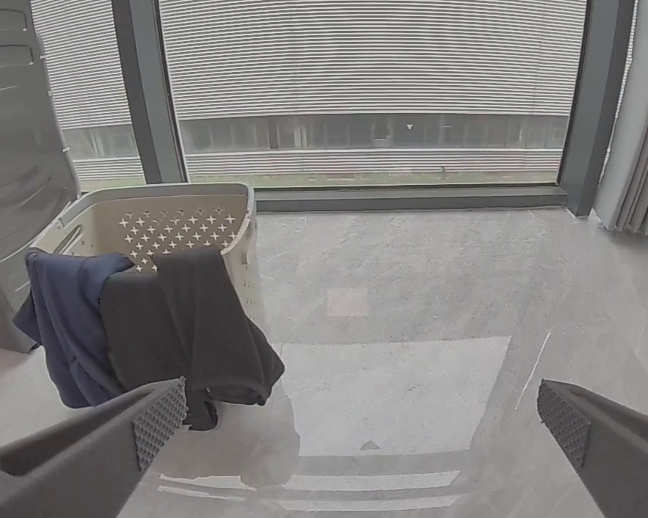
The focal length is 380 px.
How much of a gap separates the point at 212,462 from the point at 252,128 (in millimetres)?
1020

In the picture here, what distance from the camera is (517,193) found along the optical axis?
1275 millimetres

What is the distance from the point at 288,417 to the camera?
710 millimetres

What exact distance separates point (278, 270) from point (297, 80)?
2.013ft

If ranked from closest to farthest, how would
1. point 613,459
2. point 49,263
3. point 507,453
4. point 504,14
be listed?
point 613,459, point 49,263, point 507,453, point 504,14

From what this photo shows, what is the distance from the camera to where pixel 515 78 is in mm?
1087

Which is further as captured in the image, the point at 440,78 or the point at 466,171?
the point at 466,171

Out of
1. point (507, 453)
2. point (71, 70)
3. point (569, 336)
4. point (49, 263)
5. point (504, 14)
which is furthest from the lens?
point (71, 70)

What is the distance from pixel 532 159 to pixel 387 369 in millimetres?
996

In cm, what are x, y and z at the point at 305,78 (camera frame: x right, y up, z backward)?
(-6.6, 58.0, -114.2)

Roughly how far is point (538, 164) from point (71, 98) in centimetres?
177.9

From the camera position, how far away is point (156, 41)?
3.417 feet

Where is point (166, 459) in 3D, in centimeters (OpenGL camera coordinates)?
(-28.1, -36.7, -63.6)

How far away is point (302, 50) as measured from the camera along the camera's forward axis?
1086 mm

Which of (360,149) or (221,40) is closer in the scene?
(221,40)

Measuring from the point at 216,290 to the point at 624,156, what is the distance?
47.59 inches

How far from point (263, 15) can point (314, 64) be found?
0.736 feet

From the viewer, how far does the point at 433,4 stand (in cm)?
96.7

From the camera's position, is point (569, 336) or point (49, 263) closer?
point (49, 263)

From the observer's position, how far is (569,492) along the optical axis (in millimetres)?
523

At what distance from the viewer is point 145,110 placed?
41.90 inches

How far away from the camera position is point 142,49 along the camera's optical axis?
3.205ft

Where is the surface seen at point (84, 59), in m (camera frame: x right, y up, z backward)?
(-0.864, 0.666, -1.096)
